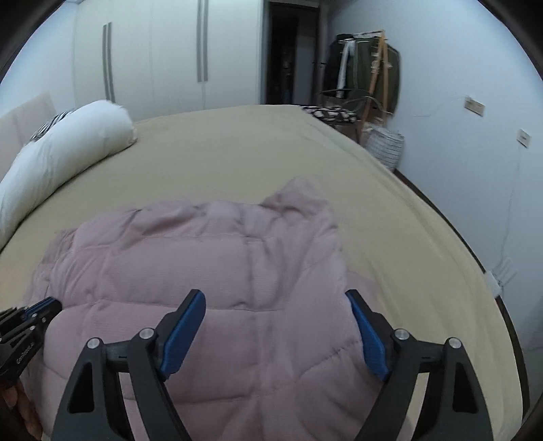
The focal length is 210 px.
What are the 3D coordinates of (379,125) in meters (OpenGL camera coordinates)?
(1.128, 1.158, -1.744)

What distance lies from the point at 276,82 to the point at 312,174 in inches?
152.01

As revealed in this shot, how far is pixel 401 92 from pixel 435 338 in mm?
2228

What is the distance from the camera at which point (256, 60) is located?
1434mm

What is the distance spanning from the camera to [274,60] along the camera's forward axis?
2797 millimetres

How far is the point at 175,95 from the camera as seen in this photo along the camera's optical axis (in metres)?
1.51

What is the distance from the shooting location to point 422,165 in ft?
4.73

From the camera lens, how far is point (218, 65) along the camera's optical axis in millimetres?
1409

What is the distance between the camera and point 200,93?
1.57 m

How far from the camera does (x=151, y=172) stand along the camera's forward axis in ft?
1.63

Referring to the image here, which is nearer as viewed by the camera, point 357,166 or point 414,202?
point 414,202

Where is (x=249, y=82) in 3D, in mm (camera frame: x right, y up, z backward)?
(-204, 1461, -1592)

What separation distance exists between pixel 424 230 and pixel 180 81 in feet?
7.05

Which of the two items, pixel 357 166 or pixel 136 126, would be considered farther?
pixel 136 126

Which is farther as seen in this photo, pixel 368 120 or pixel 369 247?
pixel 368 120

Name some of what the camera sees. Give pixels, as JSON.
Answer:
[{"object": "quilted jacket", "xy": [211, 281]}, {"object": "clothes rack", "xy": [386, 72]}]

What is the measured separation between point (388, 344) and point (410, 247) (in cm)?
29.8

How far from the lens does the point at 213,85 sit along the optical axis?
154.8 centimetres
